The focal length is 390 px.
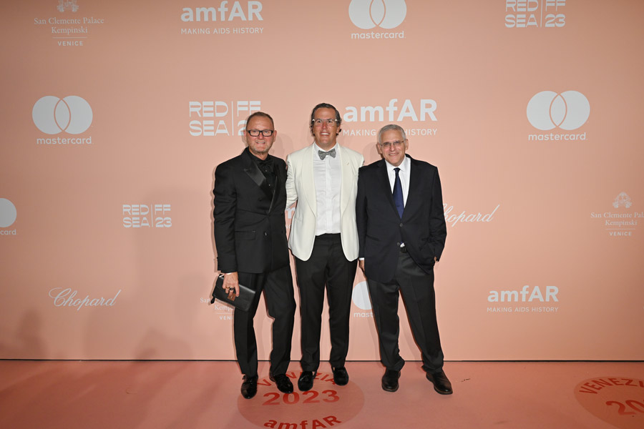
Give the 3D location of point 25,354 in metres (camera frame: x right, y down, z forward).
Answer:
(-2.64, 1.24, 3.49)

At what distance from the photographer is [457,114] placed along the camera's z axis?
3.22m

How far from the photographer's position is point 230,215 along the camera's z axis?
2.66 meters

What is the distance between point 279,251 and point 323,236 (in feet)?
1.10

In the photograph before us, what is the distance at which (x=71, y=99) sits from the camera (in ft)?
10.7

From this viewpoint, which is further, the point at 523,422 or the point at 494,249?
the point at 494,249

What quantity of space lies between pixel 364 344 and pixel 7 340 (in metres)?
3.16

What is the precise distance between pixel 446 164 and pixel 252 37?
1896 millimetres

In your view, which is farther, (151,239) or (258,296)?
(151,239)

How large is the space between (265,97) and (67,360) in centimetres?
291

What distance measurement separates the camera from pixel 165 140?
3.29 meters

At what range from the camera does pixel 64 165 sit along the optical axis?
11.0ft

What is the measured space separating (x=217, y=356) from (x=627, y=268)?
3577 millimetres

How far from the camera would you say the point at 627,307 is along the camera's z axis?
131 inches

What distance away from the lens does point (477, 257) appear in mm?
3334

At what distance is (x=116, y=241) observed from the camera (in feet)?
11.1

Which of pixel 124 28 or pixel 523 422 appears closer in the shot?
pixel 523 422

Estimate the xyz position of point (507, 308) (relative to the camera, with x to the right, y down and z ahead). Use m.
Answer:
(1.59, 0.81, 3.37)

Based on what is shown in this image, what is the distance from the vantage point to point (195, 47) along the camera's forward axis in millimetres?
3215

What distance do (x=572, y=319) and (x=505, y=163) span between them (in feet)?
4.83

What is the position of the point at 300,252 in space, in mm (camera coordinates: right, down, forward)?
(-149, 265, 2771)
